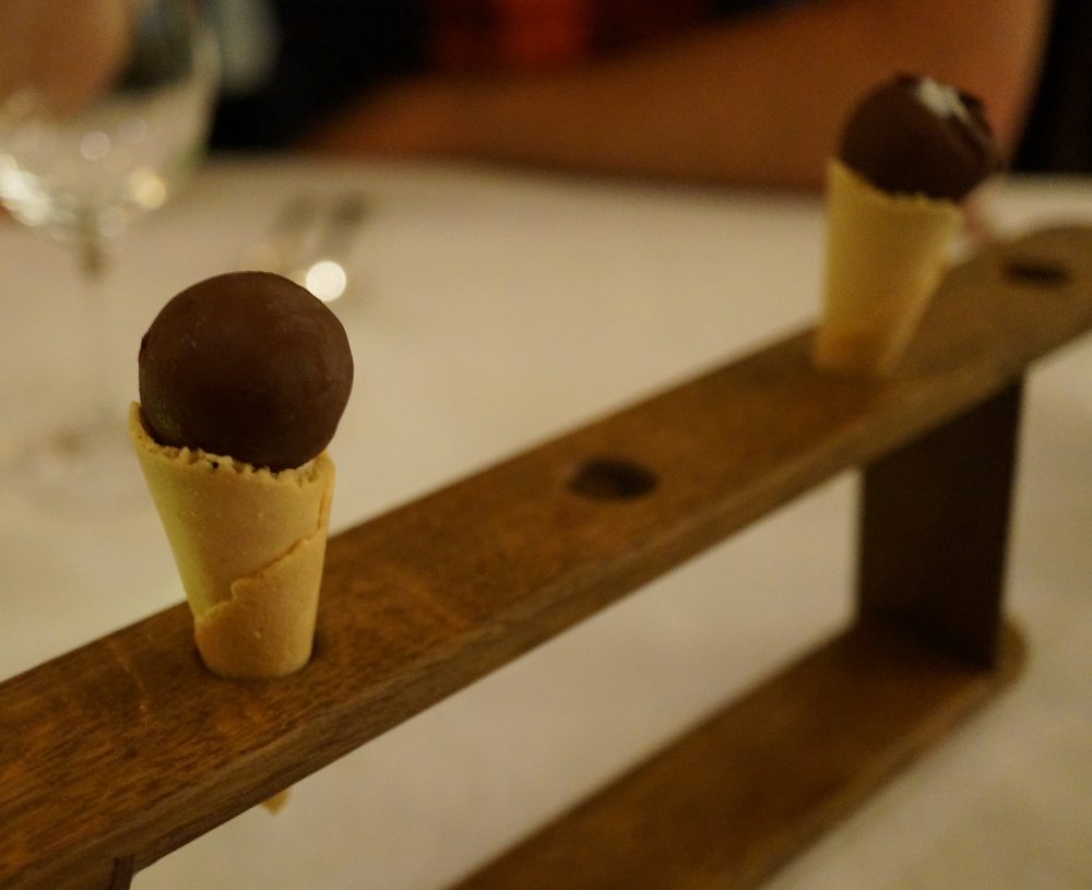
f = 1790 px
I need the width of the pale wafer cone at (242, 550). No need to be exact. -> The pale wafer cone at (242, 550): about 1 inch.
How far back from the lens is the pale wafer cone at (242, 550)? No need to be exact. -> I'd say 11 inches.
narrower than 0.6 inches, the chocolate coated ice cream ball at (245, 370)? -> no
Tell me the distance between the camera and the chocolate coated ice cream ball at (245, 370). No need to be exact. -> 10 inches from the camera.
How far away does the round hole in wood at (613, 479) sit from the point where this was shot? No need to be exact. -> That's 14 inches.
